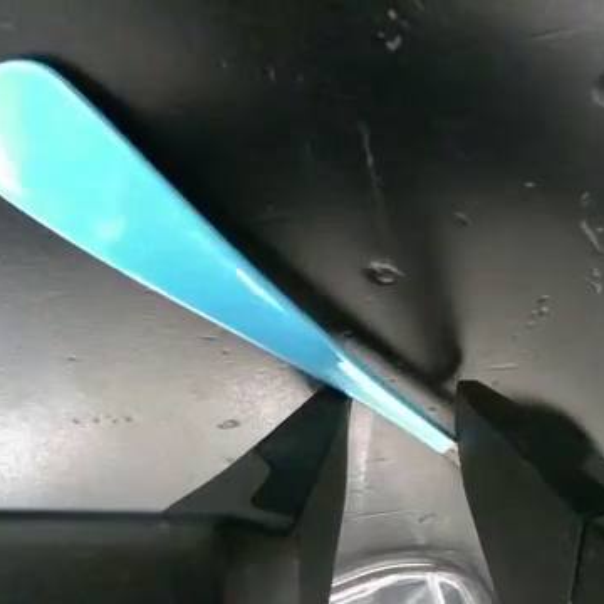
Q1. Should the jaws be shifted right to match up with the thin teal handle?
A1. Nope

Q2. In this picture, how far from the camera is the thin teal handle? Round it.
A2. It's about 7 centimetres away.

